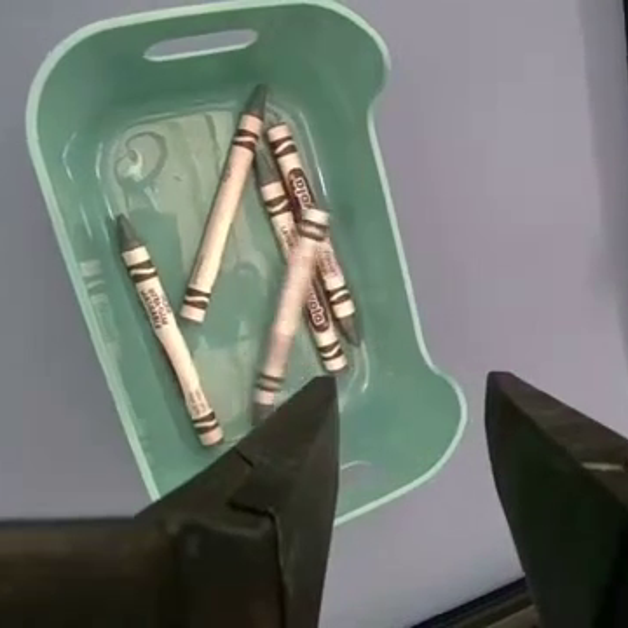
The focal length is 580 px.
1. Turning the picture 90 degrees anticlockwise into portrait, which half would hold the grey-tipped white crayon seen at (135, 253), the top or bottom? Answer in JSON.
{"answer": "bottom"}
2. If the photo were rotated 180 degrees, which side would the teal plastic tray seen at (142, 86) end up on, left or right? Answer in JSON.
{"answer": "right"}
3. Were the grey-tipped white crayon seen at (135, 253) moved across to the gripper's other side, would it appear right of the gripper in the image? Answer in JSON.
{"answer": "yes"}
